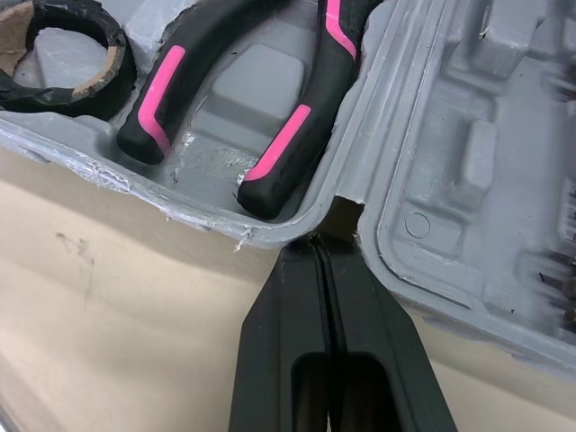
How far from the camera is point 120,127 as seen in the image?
0.11 metres

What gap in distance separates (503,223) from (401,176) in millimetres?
36

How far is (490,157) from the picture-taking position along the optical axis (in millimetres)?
104

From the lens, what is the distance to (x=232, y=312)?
0.10 m

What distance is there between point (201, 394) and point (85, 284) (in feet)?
0.15

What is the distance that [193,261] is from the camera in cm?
10.2

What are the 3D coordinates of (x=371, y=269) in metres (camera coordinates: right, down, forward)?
(0.019, 0.012, 0.080)

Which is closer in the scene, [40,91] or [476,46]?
[40,91]

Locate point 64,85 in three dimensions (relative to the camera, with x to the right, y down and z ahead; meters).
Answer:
(-0.066, -0.039, 0.104)

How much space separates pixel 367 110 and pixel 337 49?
2.5 cm

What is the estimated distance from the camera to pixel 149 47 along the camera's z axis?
0.365 ft

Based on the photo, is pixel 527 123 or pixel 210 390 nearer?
pixel 210 390

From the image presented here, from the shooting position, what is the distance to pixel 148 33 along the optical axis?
0.11 metres

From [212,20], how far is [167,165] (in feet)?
0.16

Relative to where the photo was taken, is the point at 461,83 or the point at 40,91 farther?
the point at 461,83

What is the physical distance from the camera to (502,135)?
4.45 inches

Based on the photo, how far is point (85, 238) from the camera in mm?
103

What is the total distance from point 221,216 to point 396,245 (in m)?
0.04

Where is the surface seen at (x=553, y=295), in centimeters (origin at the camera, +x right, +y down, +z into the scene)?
(7.3, 2.2, 9.4)

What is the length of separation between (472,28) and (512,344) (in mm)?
106

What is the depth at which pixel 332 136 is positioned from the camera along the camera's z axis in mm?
97
